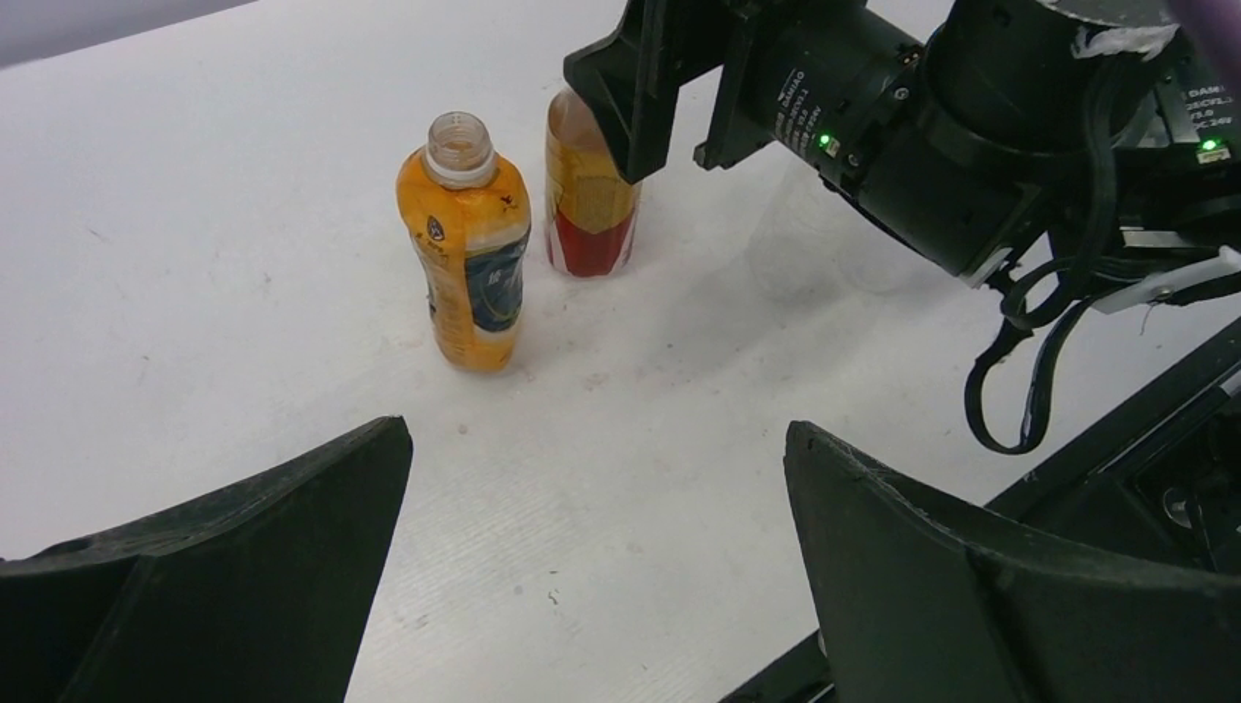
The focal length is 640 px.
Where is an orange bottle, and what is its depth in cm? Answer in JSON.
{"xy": [463, 201], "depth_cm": 29.6}
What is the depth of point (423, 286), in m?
0.486
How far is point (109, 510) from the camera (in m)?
0.402
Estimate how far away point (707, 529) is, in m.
0.439
